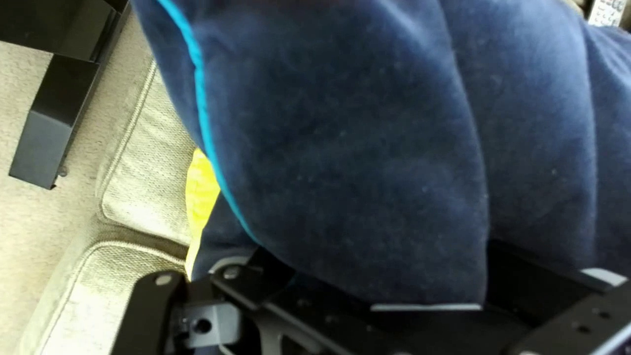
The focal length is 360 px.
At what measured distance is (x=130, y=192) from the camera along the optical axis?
45.1 cm

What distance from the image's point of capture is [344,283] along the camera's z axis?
0.315 ft

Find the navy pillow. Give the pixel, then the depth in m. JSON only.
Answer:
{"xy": [340, 148], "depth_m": 0.091}

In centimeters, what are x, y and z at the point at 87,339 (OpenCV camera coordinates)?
(-28.5, 19.8, 44.9)

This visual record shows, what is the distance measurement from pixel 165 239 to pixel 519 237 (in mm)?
448

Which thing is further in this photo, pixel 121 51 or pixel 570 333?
pixel 121 51

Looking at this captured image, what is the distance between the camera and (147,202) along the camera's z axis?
450mm

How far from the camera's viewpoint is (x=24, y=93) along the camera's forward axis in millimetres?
749

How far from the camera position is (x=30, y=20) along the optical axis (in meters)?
0.44

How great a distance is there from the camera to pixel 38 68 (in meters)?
0.74

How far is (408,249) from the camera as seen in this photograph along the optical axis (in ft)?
0.30

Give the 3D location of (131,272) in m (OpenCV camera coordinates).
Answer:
(-0.230, 0.114, 0.445)

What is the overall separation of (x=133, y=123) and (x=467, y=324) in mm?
466

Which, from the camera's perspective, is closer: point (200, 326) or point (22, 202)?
point (200, 326)

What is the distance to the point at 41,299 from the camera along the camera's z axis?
46.0 centimetres

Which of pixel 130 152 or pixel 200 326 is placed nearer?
pixel 200 326

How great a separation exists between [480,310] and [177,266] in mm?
442
